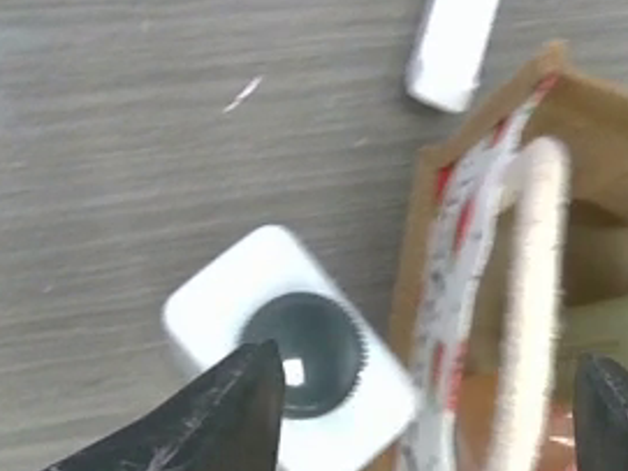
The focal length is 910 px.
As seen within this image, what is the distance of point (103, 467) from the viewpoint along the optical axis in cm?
9.6

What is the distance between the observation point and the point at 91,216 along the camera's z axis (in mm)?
429

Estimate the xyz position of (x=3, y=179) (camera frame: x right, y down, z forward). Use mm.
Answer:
(-137, -24, 427)

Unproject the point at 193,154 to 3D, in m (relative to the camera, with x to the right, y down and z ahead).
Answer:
(-0.055, -0.038, 0.440)

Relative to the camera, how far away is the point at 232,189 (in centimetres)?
44.0

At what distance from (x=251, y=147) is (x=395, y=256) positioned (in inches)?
3.41

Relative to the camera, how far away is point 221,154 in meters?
0.442

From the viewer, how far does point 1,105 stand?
433 millimetres

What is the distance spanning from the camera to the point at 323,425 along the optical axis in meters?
0.263

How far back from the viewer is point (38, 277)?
42.0 centimetres

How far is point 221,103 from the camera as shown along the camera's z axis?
44.7 cm

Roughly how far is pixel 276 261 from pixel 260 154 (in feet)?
0.595

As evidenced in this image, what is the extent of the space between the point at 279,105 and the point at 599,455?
35.1cm

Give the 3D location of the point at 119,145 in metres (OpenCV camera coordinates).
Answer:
(-0.088, -0.041, 0.436)

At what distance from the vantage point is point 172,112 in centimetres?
44.3

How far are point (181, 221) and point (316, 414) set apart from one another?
0.198 meters

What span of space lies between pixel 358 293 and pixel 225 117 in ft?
0.345
